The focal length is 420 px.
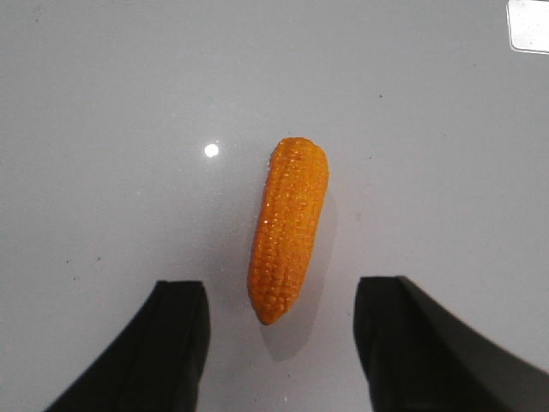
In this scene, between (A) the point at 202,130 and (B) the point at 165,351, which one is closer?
(B) the point at 165,351

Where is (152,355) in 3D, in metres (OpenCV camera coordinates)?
(-0.023, 0.031, 0.082)

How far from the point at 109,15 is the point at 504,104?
38.5cm

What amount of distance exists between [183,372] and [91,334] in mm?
249

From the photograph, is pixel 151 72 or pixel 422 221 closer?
pixel 422 221

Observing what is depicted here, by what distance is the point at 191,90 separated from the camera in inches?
15.19

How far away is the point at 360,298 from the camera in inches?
4.17

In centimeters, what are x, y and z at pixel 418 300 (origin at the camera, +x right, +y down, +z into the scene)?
(3.3, 2.3, 9.5)

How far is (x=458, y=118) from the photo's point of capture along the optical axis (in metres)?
0.364

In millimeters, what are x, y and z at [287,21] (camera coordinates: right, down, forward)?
(16, -172, 419)

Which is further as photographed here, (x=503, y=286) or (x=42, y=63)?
(x=42, y=63)

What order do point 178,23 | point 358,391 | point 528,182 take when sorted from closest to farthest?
1. point 358,391
2. point 528,182
3. point 178,23

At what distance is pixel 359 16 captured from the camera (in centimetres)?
41.8

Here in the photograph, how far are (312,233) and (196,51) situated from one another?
22.6cm

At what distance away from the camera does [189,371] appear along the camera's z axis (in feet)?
0.287

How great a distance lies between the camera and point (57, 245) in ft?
1.066

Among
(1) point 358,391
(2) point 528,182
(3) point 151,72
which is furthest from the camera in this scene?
(3) point 151,72

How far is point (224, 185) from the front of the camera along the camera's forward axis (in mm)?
344

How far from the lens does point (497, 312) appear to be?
0.295 metres

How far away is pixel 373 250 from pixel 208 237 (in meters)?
0.125

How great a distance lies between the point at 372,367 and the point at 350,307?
209 mm

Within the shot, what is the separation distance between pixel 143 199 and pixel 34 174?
95 millimetres

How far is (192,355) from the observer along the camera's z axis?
92 millimetres
